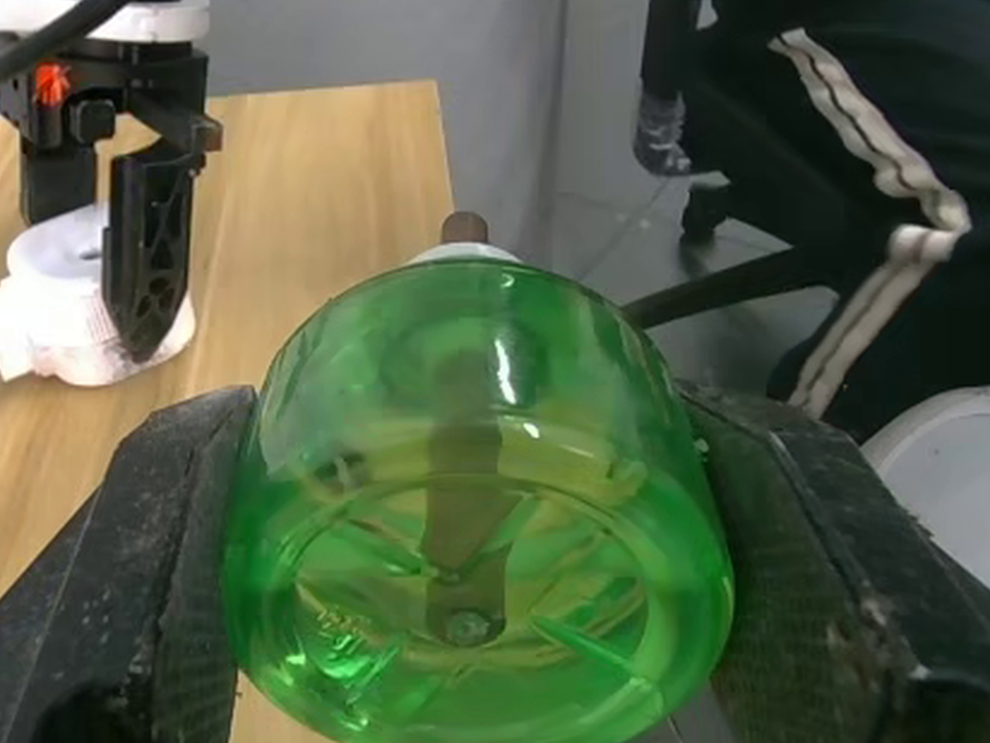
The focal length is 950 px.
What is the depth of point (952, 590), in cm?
6.2
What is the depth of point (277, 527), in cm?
7.7
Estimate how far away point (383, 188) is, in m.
0.429
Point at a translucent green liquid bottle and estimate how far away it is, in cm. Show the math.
Position in the image: (474, 580)
Opposite edges: (234, 514), (714, 514)
Size in the image = 714 − 234 = 480 px
Real size ≈ 3.9 cm
Depth = focal length × real size / size in the image = 950 × 3.9 / 480 = 7.7 cm
